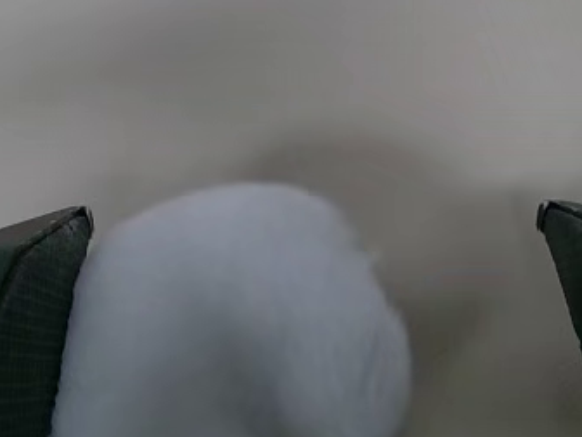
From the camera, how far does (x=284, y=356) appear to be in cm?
9.0

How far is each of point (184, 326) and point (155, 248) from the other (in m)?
0.01

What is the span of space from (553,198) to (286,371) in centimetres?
4.8

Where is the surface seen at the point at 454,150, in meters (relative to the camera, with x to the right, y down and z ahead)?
(0.026, -0.011, 0.111)

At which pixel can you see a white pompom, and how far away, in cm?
[238,361], 8.8 cm

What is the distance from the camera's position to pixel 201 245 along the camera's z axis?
0.09m

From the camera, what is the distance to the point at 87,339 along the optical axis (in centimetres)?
8.5

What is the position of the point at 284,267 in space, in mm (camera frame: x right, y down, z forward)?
(-1, 6, 92)

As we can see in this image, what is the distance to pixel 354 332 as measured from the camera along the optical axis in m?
0.09

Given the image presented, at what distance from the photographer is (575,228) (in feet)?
0.31

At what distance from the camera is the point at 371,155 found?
4.50 inches

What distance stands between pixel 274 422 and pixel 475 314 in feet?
0.10

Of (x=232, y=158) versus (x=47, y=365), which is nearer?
(x=47, y=365)

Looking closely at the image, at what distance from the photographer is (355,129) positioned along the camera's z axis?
0.12 meters

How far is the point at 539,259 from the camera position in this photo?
10.1cm

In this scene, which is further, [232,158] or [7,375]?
[232,158]

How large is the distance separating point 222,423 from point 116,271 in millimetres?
23
